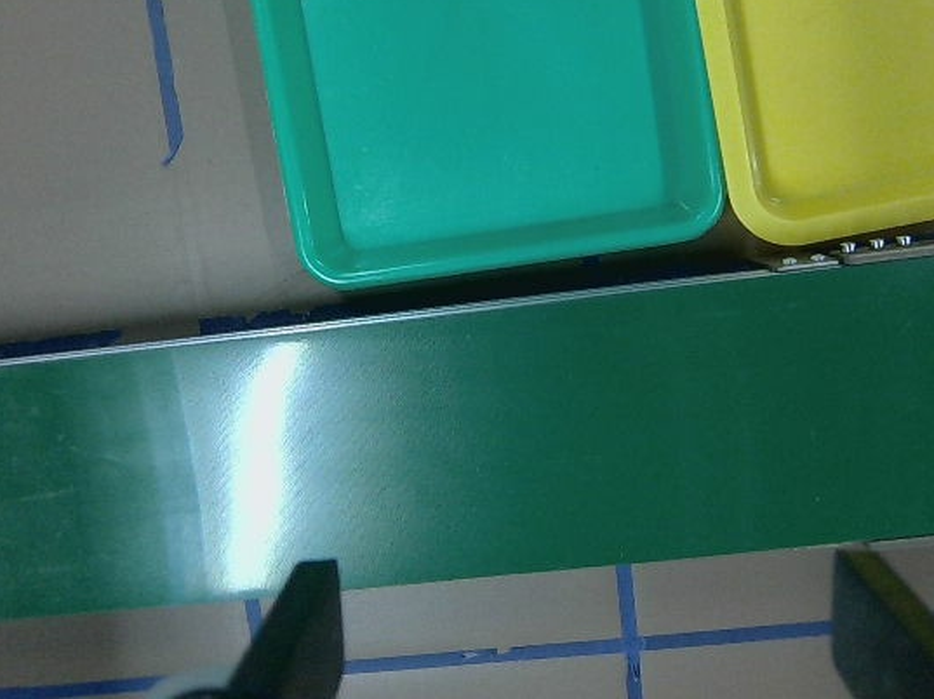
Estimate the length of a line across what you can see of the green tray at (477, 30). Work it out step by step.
Actual size ≈ 24.5 cm
Edges: (267, 80), (694, 19)
Size in pixels = sqrt((694 - 267)^2 + (80 - 19)^2) = 431 px
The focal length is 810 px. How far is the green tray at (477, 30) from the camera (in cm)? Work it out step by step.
Depth = focal length * actual size / size in pixels = 810 * 24.5 / 431 = 46.0 cm
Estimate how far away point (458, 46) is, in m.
0.476
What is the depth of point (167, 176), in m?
0.499
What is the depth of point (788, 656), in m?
0.520
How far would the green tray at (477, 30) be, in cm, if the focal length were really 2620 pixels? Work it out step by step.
Depth = focal length * actual size / size in pixels = 2620 * 24.5 / 431 = 148.9 cm
